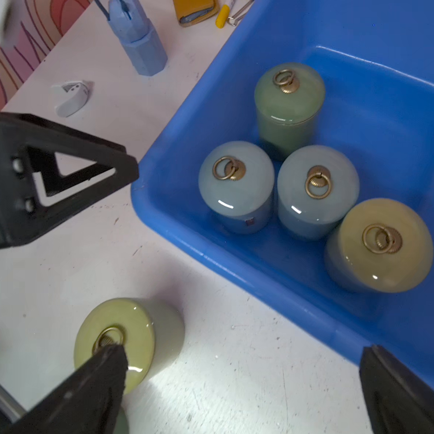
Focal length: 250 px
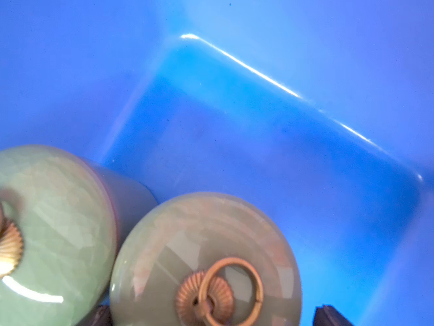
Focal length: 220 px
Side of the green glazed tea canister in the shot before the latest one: right.
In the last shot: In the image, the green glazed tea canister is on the left.
